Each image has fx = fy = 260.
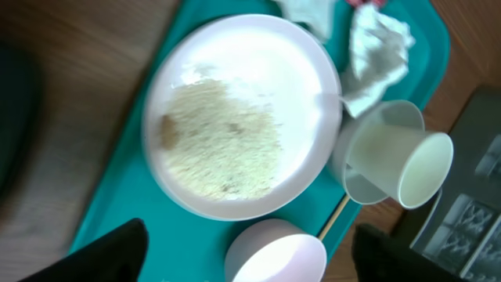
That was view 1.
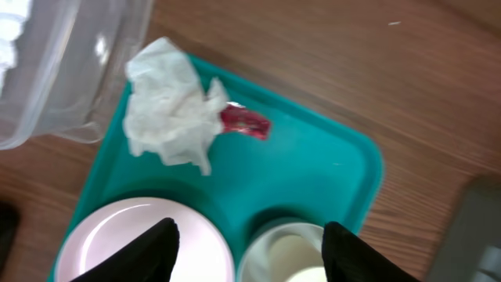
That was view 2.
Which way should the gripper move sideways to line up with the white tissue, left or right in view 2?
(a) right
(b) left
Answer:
b
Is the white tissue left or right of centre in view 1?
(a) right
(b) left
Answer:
a
